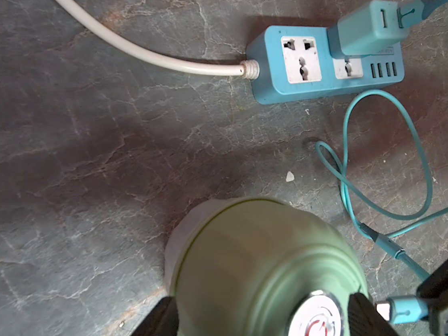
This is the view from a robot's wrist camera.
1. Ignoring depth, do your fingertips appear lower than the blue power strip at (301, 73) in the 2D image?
yes
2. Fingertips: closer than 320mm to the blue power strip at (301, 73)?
yes
